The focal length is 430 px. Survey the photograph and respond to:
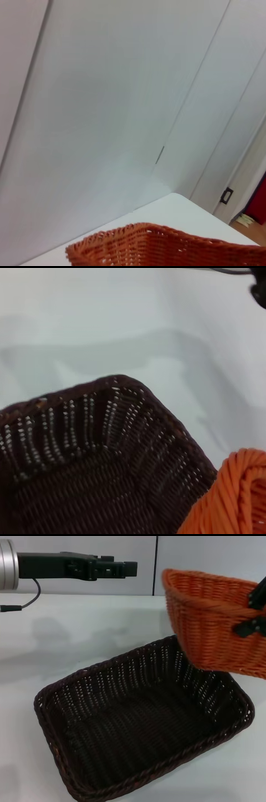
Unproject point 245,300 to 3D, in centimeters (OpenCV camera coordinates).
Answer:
(19.4, -17.4, 75.5)

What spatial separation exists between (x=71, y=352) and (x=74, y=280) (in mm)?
179

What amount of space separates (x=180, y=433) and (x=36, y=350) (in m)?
0.278

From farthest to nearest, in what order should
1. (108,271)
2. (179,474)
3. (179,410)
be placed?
(108,271) → (179,410) → (179,474)

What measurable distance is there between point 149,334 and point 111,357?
0.082 m

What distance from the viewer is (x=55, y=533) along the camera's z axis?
1.398 feet

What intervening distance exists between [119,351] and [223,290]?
0.845 feet

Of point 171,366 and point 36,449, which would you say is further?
point 171,366

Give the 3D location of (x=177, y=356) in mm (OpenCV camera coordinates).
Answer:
(66, -65, 634)

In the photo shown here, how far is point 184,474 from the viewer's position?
1.372ft

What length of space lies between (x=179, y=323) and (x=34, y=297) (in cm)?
23.4

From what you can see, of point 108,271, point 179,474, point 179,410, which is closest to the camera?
point 179,474

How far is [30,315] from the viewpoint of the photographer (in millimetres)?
648

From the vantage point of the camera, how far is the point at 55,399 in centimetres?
43.0

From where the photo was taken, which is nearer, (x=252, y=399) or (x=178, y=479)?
(x=178, y=479)

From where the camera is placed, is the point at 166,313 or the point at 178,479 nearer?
the point at 178,479

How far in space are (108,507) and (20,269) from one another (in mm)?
462

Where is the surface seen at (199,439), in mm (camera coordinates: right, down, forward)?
(83, 48, 540)

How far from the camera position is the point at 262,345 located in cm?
67.9

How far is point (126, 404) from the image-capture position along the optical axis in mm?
461

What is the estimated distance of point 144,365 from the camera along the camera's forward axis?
2.011 feet

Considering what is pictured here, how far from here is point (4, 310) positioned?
0.648m

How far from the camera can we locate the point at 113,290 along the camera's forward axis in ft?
2.369
